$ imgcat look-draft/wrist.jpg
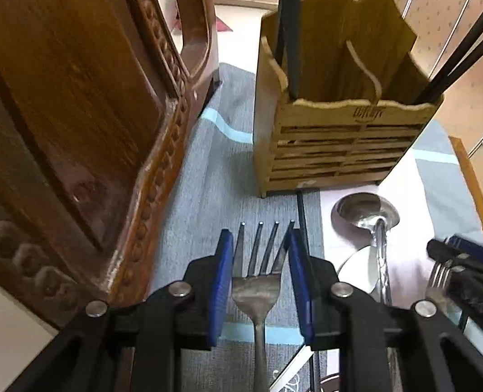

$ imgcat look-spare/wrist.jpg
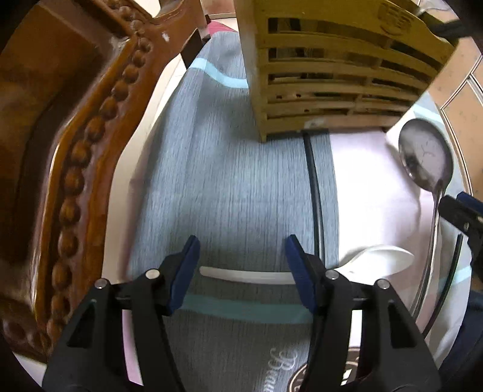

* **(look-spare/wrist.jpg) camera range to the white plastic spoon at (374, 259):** 4.4in.
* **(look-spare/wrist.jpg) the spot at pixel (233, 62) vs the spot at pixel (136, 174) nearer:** The spot at pixel (136, 174).
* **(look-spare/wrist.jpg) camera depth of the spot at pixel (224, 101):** 6.8in.
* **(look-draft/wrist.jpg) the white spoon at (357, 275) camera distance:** 9.1in.
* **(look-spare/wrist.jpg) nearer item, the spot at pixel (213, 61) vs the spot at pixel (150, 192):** The spot at pixel (150, 192).
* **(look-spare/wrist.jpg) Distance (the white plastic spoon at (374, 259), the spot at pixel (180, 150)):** 7.4in.
